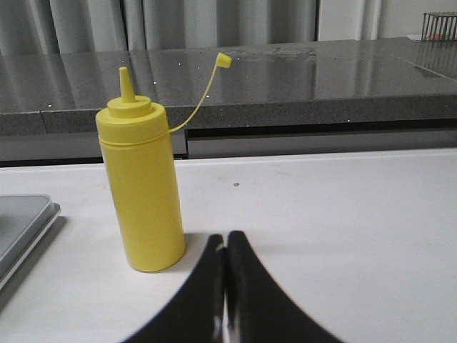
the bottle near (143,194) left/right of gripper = left
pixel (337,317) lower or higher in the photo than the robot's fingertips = lower
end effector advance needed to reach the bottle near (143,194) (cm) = 19.2
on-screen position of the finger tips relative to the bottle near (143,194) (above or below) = below
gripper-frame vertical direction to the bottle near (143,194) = down
